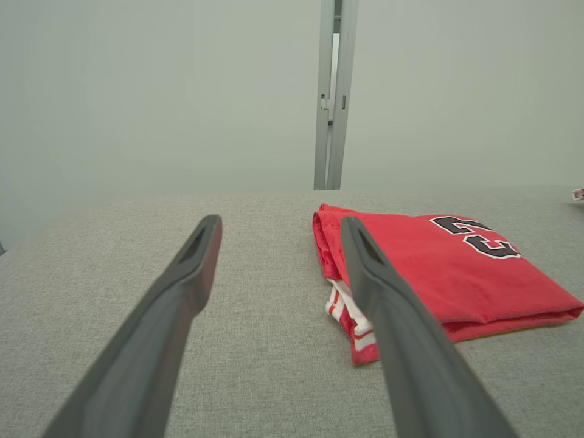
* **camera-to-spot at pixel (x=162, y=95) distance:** 71.0 centimeters
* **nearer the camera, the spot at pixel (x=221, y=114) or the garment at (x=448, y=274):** the garment at (x=448, y=274)
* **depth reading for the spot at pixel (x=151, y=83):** 69.2 centimeters
